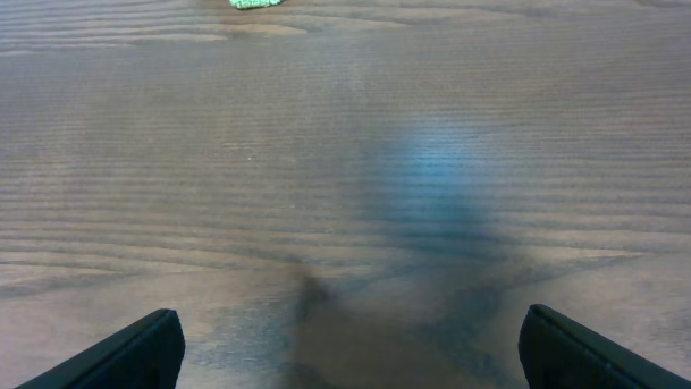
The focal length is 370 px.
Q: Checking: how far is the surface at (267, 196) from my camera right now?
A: Estimated at 210 millimeters.
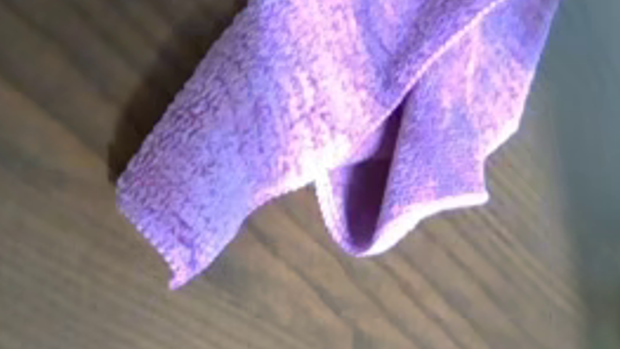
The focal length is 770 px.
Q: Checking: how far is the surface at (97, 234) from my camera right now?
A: Estimated at 214 millimeters.
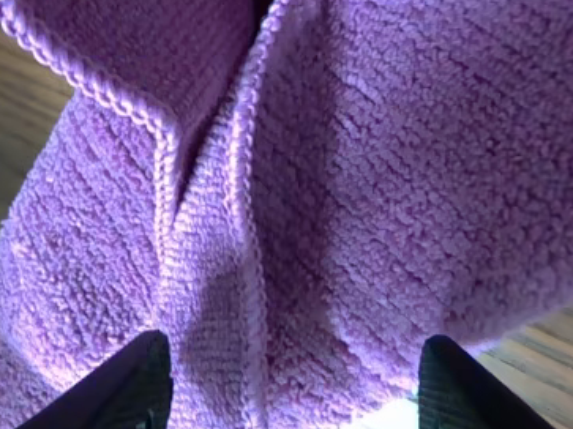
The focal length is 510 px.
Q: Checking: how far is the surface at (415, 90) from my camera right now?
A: Estimated at 107 millimeters.
